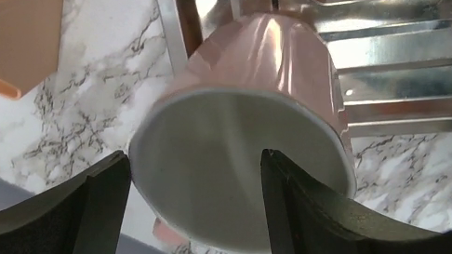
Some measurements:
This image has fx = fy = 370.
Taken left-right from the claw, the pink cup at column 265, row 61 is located 0.027 meters to the right.
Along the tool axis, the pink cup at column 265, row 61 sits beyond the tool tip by 0.019 meters.
